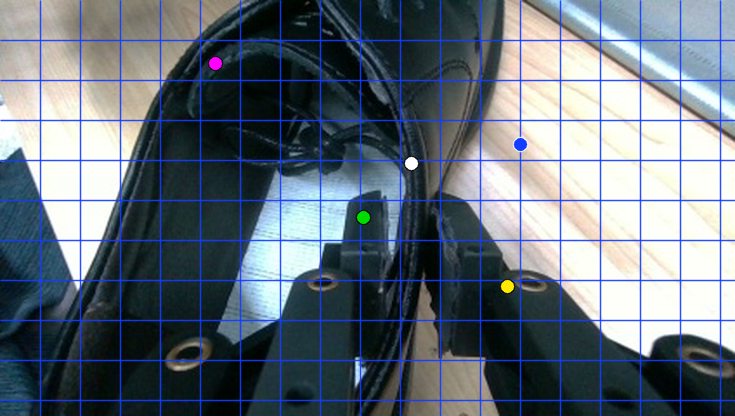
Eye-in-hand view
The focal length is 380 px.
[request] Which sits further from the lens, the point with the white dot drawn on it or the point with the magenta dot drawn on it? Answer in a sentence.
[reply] Comparing the point with the magenta dot drawn on it with the point with the white dot drawn on it, the object at greater depth is the point with the magenta dot drawn on it.
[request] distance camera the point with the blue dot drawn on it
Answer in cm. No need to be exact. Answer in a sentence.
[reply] The distance from the camera to the point with the blue dot drawn on it is 18cm.
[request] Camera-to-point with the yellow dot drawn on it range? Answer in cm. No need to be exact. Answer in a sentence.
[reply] Relative to the camera, the point with the yellow dot drawn on it sits at a depth of 7cm.
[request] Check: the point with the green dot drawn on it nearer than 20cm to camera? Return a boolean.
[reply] true
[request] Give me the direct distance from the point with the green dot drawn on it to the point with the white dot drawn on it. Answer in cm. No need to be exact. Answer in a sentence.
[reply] The vector from the point with the green dot drawn on it to the point with the white dot drawn on it has a length of 2cm.
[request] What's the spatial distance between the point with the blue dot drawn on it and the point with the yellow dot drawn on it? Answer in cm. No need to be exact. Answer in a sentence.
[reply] The Euclidean distance from the point with the blue dot drawn on it to the point with the yellow dot drawn on it measures 13cm.
